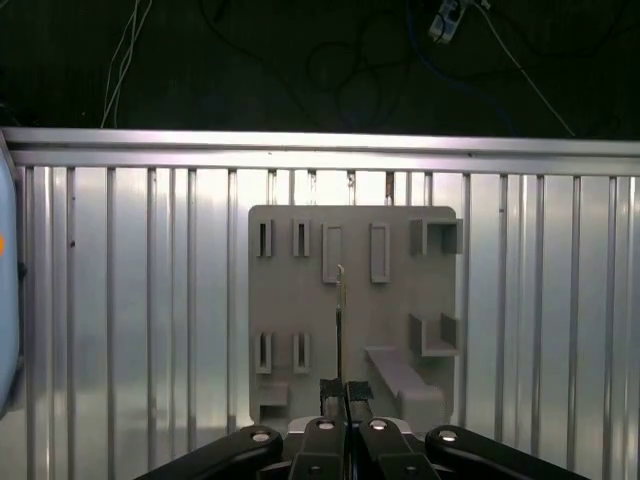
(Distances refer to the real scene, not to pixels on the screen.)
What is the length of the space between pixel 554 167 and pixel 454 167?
107 mm

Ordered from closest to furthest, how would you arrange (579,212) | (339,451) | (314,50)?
(339,451) < (579,212) < (314,50)

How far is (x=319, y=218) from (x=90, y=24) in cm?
124.3

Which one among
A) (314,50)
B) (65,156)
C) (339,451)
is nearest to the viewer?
(339,451)

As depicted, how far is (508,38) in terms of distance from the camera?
1252mm

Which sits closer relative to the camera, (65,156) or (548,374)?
(65,156)

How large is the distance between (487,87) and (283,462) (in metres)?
1.387

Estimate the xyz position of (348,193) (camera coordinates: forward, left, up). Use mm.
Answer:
(401, -30, 53)

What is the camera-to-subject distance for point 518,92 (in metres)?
1.258

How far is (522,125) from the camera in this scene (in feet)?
4.137

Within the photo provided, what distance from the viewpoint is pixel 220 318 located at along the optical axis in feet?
1.303

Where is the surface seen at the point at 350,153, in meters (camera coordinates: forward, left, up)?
(0.403, -0.033, 0.094)

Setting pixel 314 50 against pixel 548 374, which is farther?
pixel 314 50

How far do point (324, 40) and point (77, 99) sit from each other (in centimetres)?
77.4

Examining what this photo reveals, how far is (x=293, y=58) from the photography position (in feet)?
3.970

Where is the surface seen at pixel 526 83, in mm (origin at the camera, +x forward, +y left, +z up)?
(1259, -668, 522)

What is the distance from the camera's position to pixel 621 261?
416 millimetres

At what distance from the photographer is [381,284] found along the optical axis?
1.298 ft

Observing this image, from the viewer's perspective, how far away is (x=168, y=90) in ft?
3.929

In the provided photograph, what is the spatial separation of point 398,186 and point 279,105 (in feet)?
2.990

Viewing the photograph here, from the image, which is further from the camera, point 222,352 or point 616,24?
point 616,24

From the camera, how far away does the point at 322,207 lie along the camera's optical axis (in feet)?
1.288

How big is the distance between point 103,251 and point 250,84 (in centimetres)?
95.5
